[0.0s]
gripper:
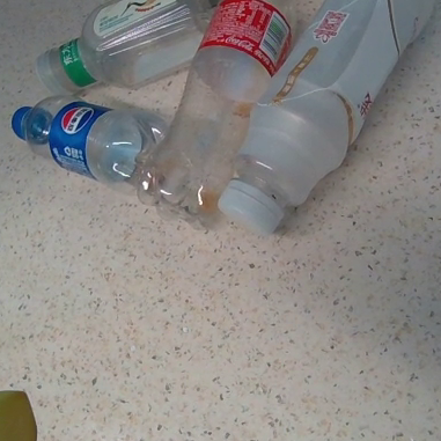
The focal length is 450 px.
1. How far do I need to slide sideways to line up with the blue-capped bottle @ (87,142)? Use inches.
4.7 inches to the left, more or less.
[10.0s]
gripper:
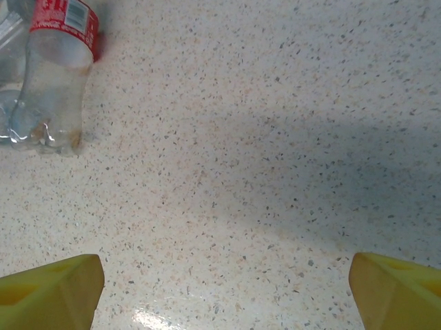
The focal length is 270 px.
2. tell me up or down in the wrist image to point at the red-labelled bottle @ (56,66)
Move the hand up.
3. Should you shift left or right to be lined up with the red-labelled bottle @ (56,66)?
Left for the red-labelled bottle @ (56,66).
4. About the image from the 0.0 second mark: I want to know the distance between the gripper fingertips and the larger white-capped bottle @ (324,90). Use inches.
It measures 8.6 inches.
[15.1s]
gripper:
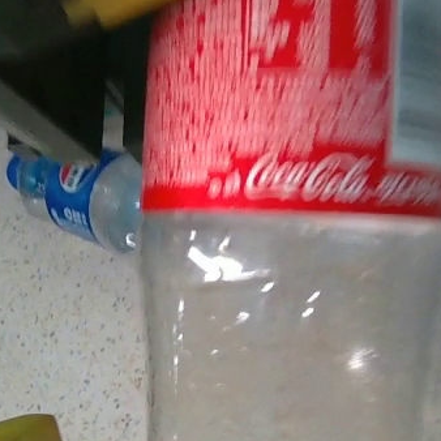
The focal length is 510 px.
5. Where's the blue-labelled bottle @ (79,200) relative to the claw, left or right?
I'm going with left.
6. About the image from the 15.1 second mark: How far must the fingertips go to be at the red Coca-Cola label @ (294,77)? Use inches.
Around 2.5 inches to the red Coca-Cola label @ (294,77).
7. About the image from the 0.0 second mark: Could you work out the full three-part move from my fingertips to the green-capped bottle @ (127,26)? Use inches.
4.0 inches to the left, 2.7 inches up and 13.0 inches forward to reach the green-capped bottle @ (127,26).
